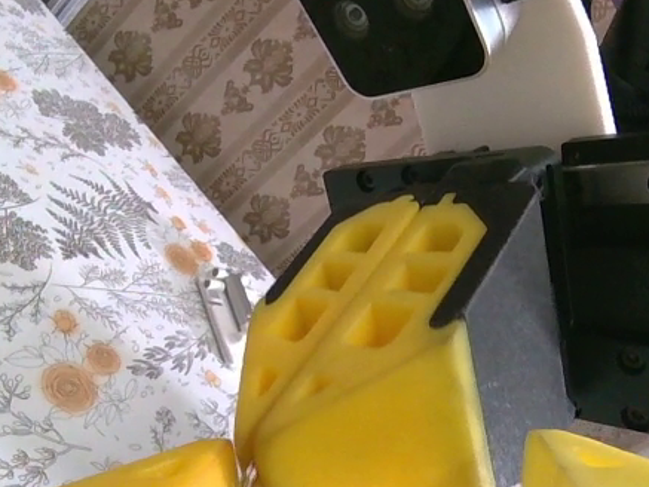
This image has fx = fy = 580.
Query: depth of the spot at (208, 265)
Result: around 63.7 cm
Query: Depth check: is the spot at (633, 30) in front of the spot at (501, 106) from the camera's point of view? True or false?
Result: false
Query: i need the depth for the spot at (113, 227)
Result: around 55.8 cm
Query: Say the depth of the spot at (291, 363).
Result: around 10.4 cm
Query: How far would I have to move to get from the spot at (633, 30) to the spot at (501, 106) in a straight line?
Result: around 6.8 cm
Query: how far away is the spot at (113, 227) from the spot at (395, 74)
Result: around 47.3 cm
